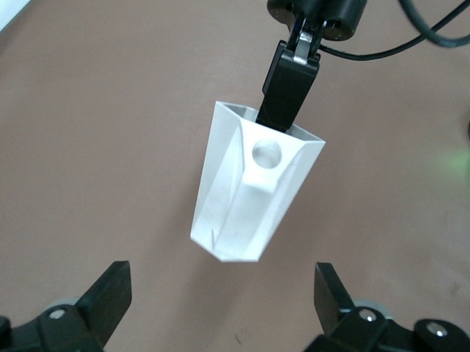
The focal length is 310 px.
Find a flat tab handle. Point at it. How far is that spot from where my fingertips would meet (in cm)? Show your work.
Where the fingertips would meet: pixel (222, 281), depth ≈ 16.4 cm
Flat tab handle: pixel (265, 163), depth ≈ 28.5 cm
Forward = object depth − fingertip depth = 28.5 − 16.4 = 12.1 cm
Right of the fingertips ≈ 3.2 cm
Down from the fingertips ≈ -6.2 cm
Distance = √(forward² + right² + down²) = √(12.1² + 3.2² + (-6.2)²) = 14.0 cm
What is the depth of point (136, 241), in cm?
56.3
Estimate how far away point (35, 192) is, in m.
0.550
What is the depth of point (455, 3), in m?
0.793
